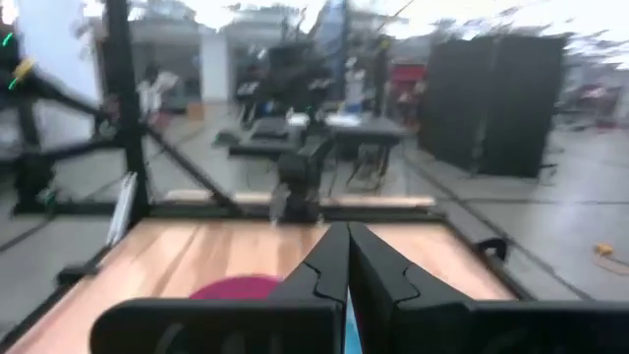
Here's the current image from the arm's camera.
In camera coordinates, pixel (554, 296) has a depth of 202.7 centimeters.
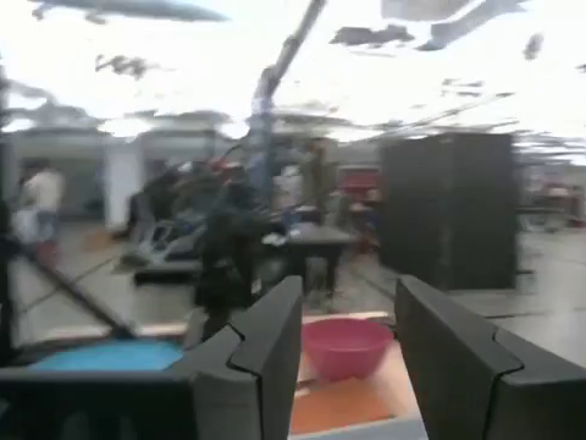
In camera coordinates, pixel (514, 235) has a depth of 413.3 centimeters.
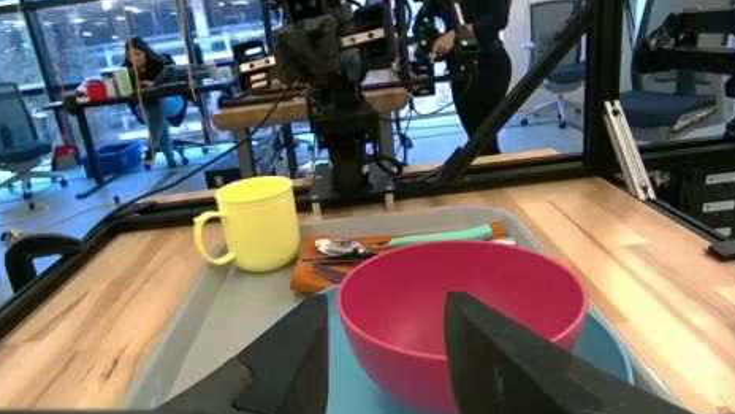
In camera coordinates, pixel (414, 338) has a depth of 38.2 centimeters.
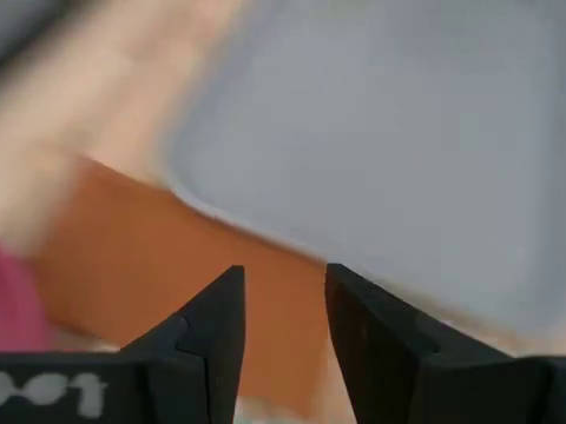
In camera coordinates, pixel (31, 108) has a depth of 31.9 centimeters.
